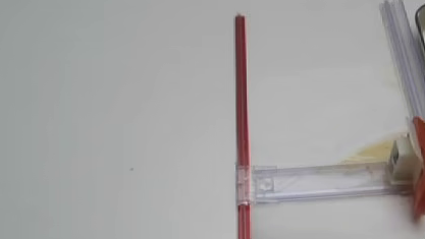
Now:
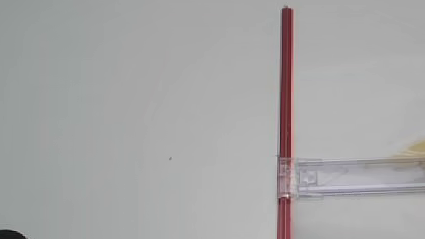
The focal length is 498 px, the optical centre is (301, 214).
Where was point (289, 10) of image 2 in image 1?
[242, 18]
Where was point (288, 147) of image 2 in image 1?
[246, 156]
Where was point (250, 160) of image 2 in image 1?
[209, 168]
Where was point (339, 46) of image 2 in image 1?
[290, 54]
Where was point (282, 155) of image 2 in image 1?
[240, 163]
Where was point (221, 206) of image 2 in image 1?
[183, 215]
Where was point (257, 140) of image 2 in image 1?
[215, 149]
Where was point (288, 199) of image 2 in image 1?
[247, 206]
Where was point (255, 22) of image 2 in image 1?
[208, 31]
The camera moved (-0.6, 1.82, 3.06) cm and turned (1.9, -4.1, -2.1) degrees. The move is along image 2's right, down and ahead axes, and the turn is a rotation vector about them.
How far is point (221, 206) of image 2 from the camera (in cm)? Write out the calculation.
Same point in image 1: (183, 215)
Lens distortion: small
Without the rotation = (183, 215) rotated by (-1.9, 4.1, 2.1) degrees = (220, 228)
Parallax in y = 228 − 206 = 22 px
Pixels from centre = 228 − 214 = 14 px
Depth = (focal length × move down − pixels from centre × move ahead) ÷ parallax = (498 × 1.82 − 14 × 3.06) ÷ 22 = (906.36 − 42.84) ÷ 22 = 863.52 ÷ 22 = 39.3 cm
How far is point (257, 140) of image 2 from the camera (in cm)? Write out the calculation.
Same point in image 1: (215, 149)
Lens distortion: small
Without the rotation = (215, 149) rotated by (-1.9, 4.1, 2.1) degrees = (254, 164)
Parallax in y = 164 − 140 = 24 px
Pixels from centre = 164 − 214 = -50 px
Depth = (focal length × move down − pixels from centre × move ahead) ÷ parallax = (498 × 1.82 − (-50) × 3.06) ÷ 24 = (906.36 − (-153)) ÷ 24 = 1059.36 ÷ 24 = 44.1 cm
